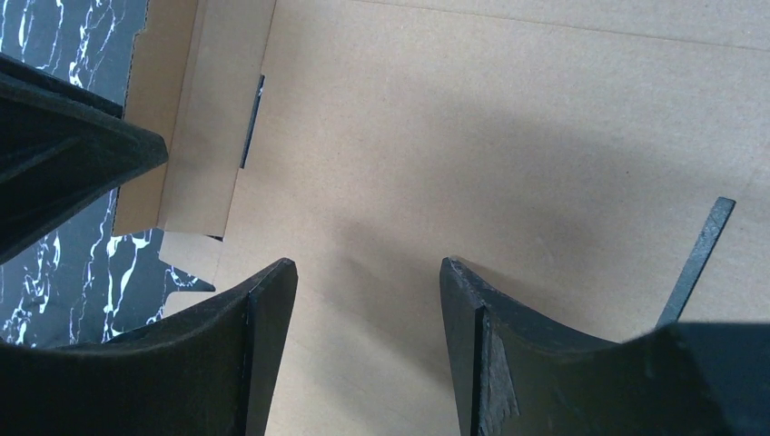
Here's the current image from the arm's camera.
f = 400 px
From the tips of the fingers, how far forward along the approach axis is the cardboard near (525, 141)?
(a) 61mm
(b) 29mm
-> (b) 29mm
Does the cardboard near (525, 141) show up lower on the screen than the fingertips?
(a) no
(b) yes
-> (a) no
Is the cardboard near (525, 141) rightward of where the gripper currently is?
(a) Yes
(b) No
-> (a) Yes
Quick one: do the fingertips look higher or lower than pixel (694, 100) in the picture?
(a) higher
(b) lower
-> (b) lower
